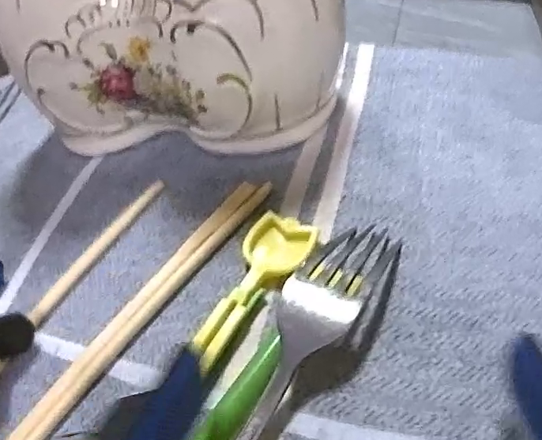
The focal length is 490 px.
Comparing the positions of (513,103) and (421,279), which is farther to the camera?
(513,103)

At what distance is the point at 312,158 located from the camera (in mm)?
209

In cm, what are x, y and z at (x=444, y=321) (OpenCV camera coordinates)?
(5.4, 3.2, 14.4)

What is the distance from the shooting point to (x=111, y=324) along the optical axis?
0.542ft

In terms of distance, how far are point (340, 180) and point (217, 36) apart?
2.99 inches

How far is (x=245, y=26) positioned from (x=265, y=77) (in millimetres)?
22

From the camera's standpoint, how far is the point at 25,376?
0.16 meters

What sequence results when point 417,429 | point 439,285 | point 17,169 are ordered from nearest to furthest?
point 417,429
point 439,285
point 17,169

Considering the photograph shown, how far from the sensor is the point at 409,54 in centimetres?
25.0

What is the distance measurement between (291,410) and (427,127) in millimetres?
140

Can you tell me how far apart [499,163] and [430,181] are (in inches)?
1.27

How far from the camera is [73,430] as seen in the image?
142 mm

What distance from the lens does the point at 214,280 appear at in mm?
173

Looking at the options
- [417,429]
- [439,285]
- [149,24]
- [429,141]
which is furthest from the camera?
[429,141]

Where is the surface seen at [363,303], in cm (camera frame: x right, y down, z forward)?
(2.9, 2.6, 14.9)

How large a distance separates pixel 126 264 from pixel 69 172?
3.22 inches

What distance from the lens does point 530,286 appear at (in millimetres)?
145

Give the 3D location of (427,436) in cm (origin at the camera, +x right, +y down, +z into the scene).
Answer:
(4.1, 6.0, 12.0)

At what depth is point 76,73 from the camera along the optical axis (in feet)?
0.65

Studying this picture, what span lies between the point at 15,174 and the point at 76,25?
0.11 metres

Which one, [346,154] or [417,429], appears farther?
[346,154]

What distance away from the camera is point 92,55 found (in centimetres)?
19.1
